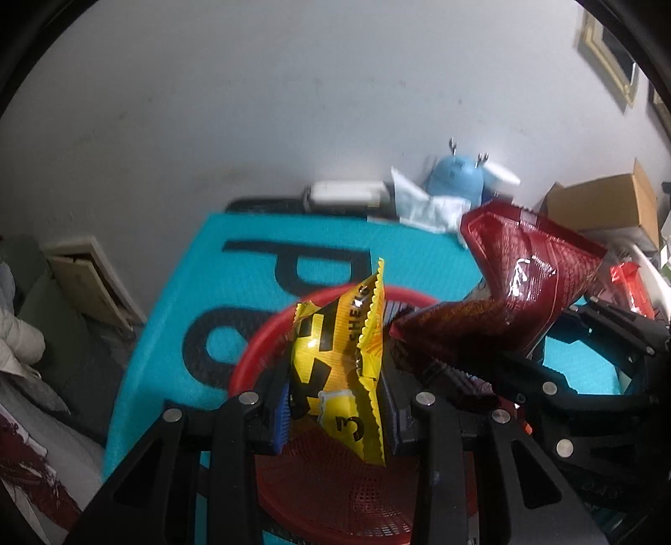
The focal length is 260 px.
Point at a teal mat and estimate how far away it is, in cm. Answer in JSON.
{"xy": [252, 268], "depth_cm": 26.6}
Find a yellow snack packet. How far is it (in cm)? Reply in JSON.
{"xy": [339, 368], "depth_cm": 8.3}
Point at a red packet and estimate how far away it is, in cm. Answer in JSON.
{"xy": [529, 286], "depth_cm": 7.6}
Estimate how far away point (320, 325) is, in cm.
9.5
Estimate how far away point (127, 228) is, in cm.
43.2
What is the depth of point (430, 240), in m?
0.322
